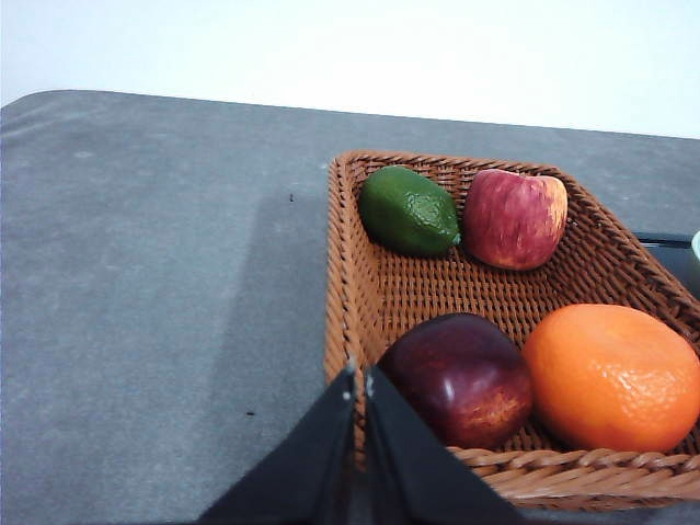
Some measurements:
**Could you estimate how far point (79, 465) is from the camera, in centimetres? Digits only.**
22.7

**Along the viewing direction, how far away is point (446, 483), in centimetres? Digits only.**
7.6

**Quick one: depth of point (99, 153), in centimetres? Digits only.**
51.5

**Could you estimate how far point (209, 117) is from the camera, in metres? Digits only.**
0.640

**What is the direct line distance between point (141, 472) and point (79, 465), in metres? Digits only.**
0.028

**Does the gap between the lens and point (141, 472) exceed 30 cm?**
Nope

